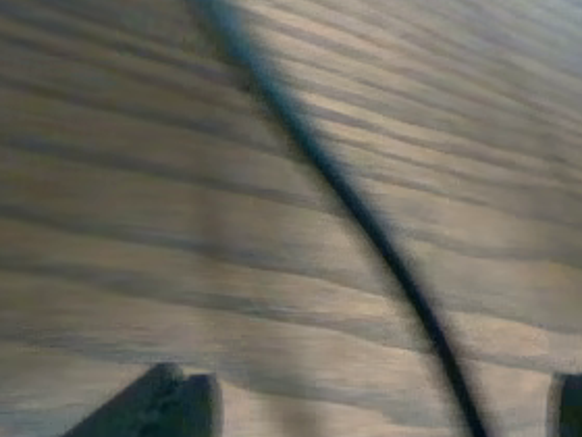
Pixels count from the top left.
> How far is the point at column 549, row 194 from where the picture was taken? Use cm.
It's 24.3 centimetres away.
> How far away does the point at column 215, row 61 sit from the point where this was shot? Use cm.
Roughly 16.9 centimetres.
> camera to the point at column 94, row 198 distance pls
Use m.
It's about 0.150 metres away.
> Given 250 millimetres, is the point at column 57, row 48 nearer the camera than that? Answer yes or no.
Yes.
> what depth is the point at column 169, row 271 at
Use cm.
That's 15.8 centimetres.
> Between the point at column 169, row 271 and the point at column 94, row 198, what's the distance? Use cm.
Approximately 2.3 centimetres.
